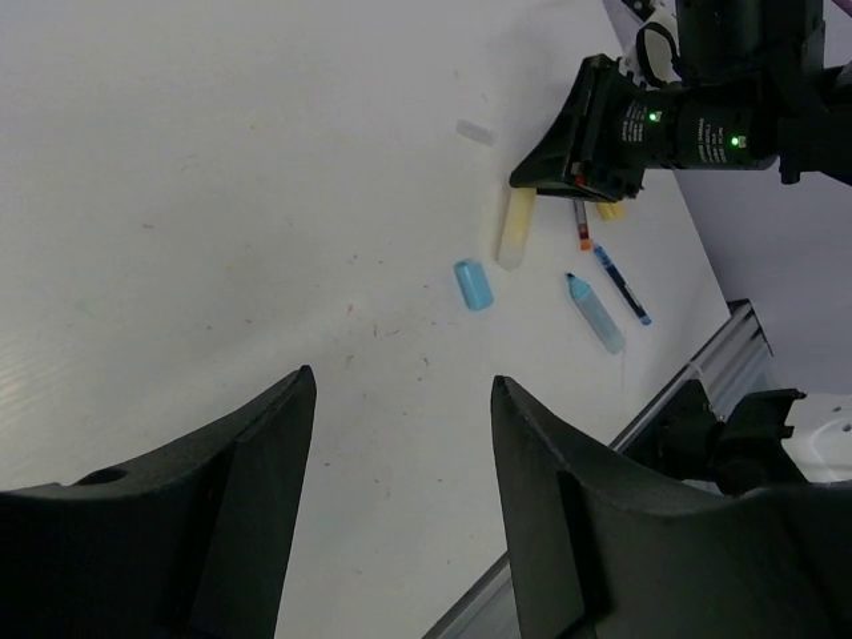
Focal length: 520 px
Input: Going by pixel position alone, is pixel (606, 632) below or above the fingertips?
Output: below
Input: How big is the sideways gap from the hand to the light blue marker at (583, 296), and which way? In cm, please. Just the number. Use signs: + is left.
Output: -16.5
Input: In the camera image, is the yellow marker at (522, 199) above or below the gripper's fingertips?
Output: above
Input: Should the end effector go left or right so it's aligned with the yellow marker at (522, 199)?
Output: right
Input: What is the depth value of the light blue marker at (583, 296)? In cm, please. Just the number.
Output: 53.1
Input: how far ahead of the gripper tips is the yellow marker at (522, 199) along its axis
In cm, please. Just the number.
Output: 33.3
